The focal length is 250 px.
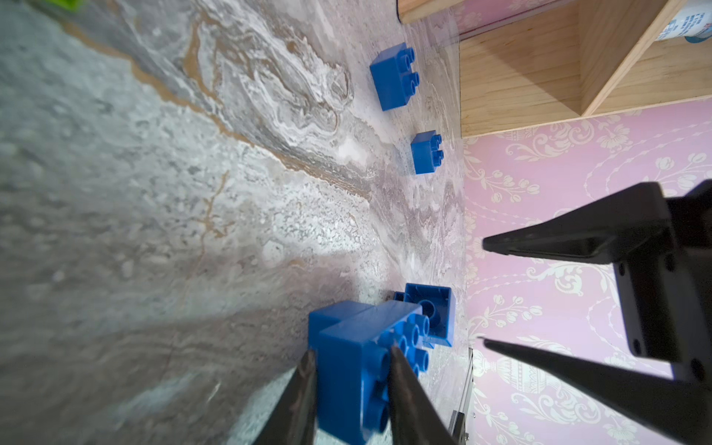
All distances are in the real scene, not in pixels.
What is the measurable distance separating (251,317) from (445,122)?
410mm

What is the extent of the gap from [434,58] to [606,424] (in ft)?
2.482

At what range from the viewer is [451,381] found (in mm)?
408

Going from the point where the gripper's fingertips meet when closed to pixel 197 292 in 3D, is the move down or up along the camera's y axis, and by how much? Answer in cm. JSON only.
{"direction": "up", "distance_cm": 3.0}

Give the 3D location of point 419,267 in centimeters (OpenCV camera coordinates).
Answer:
(7.2, 4.9, 27.1)

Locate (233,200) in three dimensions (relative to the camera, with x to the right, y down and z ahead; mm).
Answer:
(-41, -6, 85)

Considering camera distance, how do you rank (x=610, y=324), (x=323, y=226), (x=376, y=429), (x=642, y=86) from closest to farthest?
(x=376, y=429) < (x=323, y=226) < (x=642, y=86) < (x=610, y=324)

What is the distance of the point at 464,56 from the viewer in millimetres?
553

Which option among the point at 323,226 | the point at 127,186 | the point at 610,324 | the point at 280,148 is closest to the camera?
the point at 127,186

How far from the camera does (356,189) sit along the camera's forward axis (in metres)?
0.156

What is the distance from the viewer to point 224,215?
8.2 cm

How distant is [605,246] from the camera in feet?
0.462

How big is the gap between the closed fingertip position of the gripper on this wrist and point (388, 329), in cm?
1.7

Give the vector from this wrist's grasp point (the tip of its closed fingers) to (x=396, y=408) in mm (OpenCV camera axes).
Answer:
(14, 6, -16)

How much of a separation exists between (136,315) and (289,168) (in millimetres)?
68

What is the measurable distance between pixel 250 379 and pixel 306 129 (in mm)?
98

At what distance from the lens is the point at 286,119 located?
10.7 cm

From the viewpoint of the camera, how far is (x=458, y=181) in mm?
513

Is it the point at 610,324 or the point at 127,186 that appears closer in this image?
the point at 127,186

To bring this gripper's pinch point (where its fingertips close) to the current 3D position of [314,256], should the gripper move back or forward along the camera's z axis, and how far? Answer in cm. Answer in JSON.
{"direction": "forward", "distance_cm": 2.5}

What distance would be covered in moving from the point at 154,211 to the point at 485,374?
0.780m

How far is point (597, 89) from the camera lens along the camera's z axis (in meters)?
0.372

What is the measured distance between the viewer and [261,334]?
0.094 meters

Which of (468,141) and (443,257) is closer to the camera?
(443,257)

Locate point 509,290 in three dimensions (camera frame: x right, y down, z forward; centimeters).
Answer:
(37.8, 16.4, 60.5)

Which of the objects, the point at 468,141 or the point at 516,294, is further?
the point at 468,141

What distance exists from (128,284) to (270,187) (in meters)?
0.051
